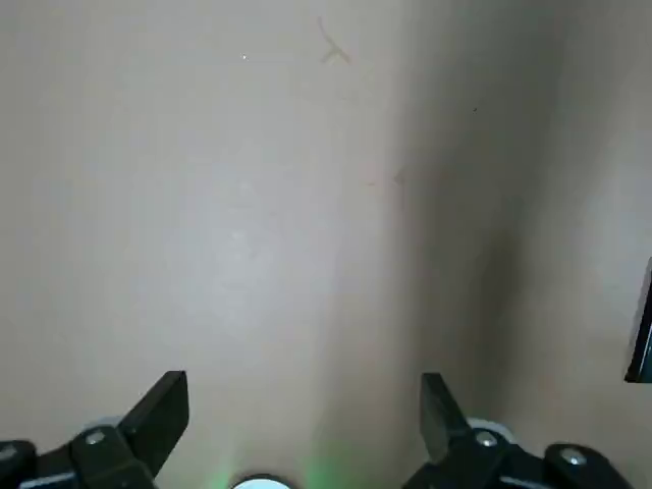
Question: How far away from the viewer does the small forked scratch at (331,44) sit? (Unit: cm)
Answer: The depth is 54.2 cm.

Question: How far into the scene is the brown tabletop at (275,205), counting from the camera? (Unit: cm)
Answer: 59.2 cm.

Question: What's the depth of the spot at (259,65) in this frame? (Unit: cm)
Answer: I'd estimate 54.9 cm.

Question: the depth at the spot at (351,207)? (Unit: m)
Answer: I'd estimate 0.591 m.

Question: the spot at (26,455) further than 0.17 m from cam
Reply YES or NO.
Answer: NO

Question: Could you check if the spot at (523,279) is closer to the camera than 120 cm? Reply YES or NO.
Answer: YES

